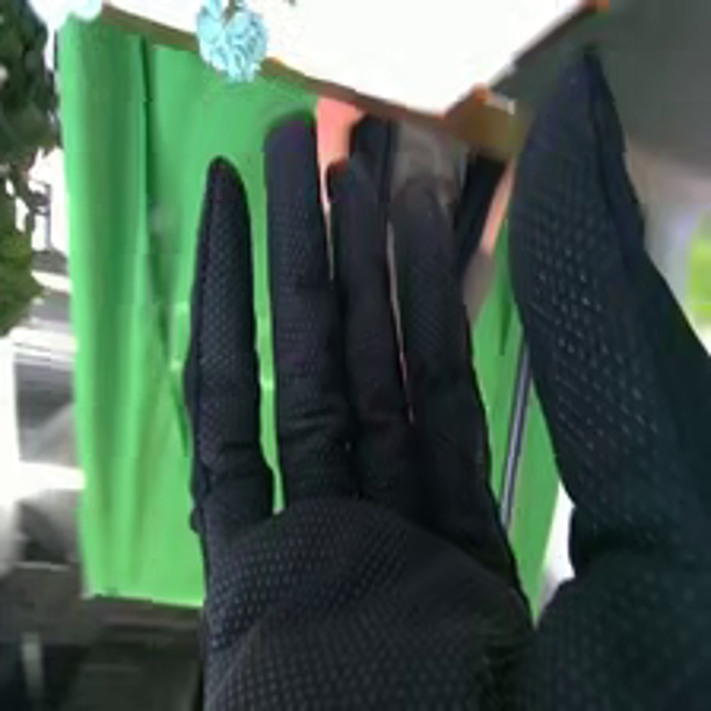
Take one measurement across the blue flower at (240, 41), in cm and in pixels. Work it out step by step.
True span ≈ 4.1 cm
Edge pixels: (198, 41), (265, 41)
Apparent span = 265 - 198 = 67 px
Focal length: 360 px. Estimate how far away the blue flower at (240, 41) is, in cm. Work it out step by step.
Depth = focal length × true span / apparent span = 360 × 4.1 / 67 = 22.0 cm
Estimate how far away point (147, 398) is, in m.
1.307
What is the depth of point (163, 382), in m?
1.310
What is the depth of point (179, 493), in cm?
136.8
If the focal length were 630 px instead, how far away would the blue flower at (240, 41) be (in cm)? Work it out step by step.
Depth = focal length × true span / apparent span = 630 × 4.1 / 67 = 38.6 cm
